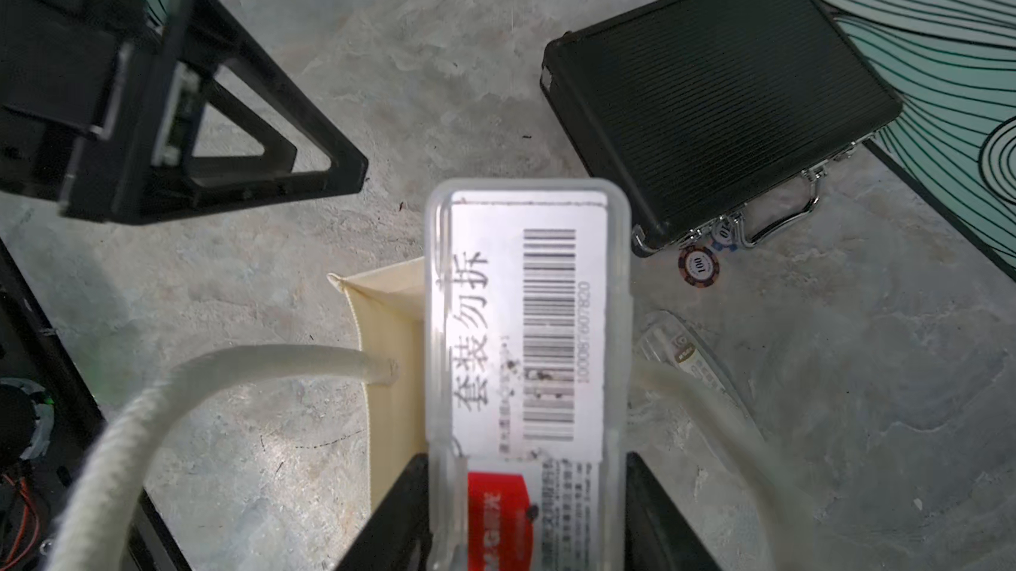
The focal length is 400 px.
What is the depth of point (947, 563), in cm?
34.3
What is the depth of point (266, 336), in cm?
33.8
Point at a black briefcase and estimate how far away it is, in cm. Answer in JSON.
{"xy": [707, 97], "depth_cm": 37.6}
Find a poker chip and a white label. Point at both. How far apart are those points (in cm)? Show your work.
Poker chip: at (695, 259), depth ≈ 39.4 cm
White label: at (528, 239), depth ≈ 8.0 cm
Offset in the image plane ≈ 17.5 cm
Depth offset = 39.4 − 8.0 = 31.4 cm
Total distance = √(offset in the image plane² + depth offset²) = √(17.5² + 31.4²) = 35.9 cm
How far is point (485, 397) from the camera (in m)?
0.08
